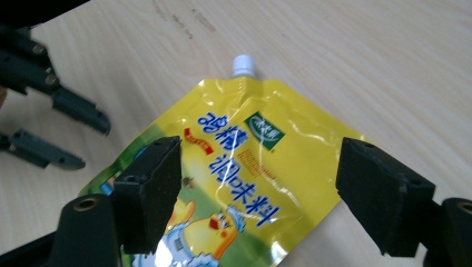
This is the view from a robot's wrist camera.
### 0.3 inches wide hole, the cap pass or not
nope

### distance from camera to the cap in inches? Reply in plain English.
Around 8.5 inches.

